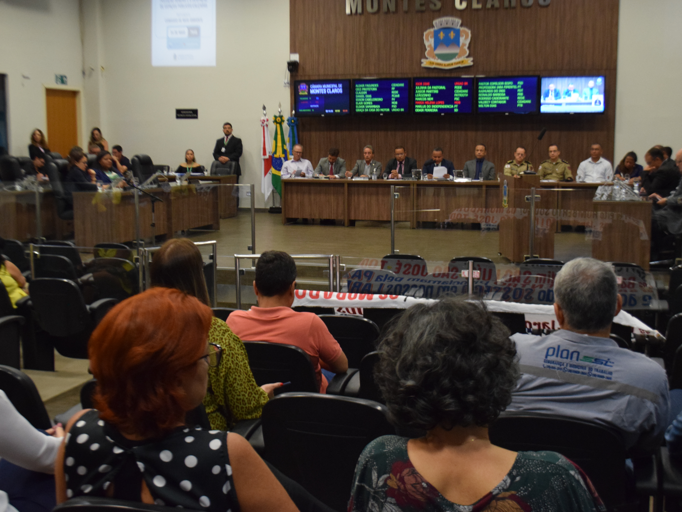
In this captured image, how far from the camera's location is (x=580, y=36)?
9835mm

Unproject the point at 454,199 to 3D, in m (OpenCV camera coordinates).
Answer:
(1.13, -0.56, 6.23)

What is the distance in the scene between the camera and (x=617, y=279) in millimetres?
3123

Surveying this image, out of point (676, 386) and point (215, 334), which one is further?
point (676, 386)

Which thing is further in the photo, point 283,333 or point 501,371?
point 283,333

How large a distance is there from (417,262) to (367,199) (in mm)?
4073

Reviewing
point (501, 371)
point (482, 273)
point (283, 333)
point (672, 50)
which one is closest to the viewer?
point (501, 371)

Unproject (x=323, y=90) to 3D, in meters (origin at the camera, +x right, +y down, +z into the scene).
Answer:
(-0.30, -2.88, 10.92)

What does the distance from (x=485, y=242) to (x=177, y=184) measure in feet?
10.5

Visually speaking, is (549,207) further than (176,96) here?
No

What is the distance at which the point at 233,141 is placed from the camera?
463 inches

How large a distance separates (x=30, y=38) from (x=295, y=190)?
19.7 ft

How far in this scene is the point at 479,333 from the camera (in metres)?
1.12

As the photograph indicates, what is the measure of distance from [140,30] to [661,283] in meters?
10.8

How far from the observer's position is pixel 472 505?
101cm

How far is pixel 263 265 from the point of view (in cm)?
270

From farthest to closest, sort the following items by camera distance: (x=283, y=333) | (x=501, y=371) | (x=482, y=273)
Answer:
(x=482, y=273), (x=283, y=333), (x=501, y=371)

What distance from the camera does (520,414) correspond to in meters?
1.66

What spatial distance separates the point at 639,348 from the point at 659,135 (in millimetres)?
7486

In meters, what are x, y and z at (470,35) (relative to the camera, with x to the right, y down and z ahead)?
(2.13, -3.62, 10.27)

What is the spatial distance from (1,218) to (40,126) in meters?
6.25

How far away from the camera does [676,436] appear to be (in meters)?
1.76

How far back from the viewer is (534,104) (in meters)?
9.83
